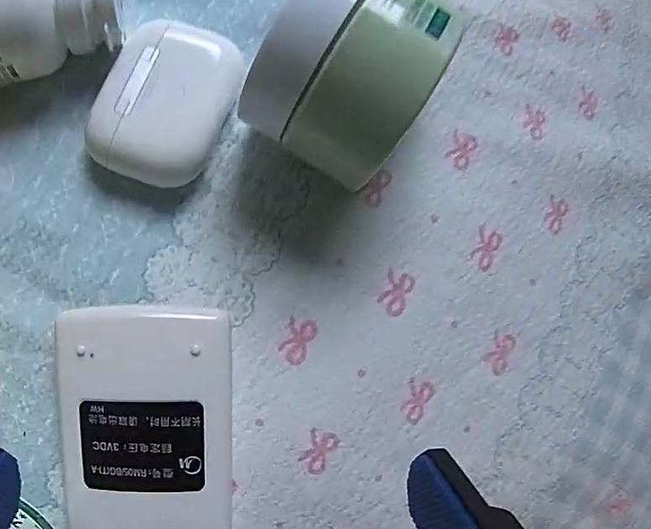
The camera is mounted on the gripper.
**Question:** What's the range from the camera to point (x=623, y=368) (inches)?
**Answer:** 7.9 inches

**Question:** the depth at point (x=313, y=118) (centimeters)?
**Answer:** 13.4 centimeters

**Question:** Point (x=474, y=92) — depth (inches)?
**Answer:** 7.7 inches

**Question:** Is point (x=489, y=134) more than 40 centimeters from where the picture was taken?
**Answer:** No

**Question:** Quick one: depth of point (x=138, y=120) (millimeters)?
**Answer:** 152 millimeters

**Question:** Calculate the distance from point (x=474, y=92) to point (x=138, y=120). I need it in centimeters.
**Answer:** 13.1 centimeters

